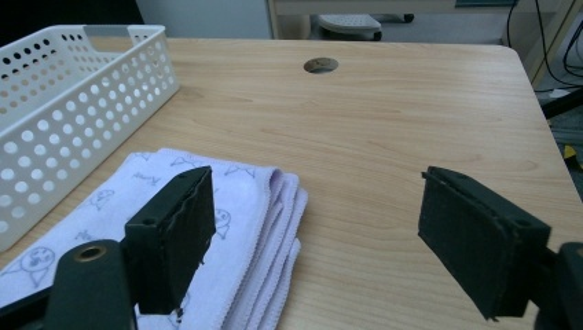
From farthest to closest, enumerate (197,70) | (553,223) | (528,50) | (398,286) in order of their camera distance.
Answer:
(528,50) → (197,70) → (553,223) → (398,286)

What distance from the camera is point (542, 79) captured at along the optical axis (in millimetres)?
1313

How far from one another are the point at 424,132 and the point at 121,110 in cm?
32.0

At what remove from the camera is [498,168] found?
0.251 m

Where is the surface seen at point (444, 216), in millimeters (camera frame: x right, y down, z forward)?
(42, 14, 81)

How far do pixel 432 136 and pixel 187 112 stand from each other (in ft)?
0.922

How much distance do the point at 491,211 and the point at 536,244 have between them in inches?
0.40

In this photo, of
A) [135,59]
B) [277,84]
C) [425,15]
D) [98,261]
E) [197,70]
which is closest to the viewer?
[98,261]

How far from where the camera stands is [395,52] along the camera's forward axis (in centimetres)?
42.4

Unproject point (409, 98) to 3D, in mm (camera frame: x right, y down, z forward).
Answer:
(134, -76, 339)

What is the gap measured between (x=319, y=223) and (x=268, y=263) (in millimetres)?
57

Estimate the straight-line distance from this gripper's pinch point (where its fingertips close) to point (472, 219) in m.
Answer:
0.054

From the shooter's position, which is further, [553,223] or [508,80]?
[508,80]

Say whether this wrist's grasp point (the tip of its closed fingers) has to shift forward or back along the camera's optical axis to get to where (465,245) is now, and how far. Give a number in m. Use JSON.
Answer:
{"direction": "back", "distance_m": 0.038}

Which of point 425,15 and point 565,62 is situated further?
point 425,15

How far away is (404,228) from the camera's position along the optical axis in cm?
22.0

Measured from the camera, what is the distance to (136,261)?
0.212 ft

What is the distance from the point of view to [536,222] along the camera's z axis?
0.061 meters

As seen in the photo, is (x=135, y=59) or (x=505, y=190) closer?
(x=505, y=190)

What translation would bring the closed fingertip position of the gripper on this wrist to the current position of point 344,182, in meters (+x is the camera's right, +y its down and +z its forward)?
(0.038, 0.009, 0.147)

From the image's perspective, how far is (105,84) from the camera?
0.303 m

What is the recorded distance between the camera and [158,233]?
6.4 centimetres

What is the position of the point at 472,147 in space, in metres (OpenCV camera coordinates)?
(0.166, -0.015, 0.272)

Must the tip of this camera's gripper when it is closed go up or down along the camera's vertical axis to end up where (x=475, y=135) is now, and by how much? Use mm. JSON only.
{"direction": "up", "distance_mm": 34}

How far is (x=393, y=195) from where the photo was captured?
9.57 inches

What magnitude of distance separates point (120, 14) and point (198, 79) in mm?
1135

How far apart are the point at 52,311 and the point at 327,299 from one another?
167 mm
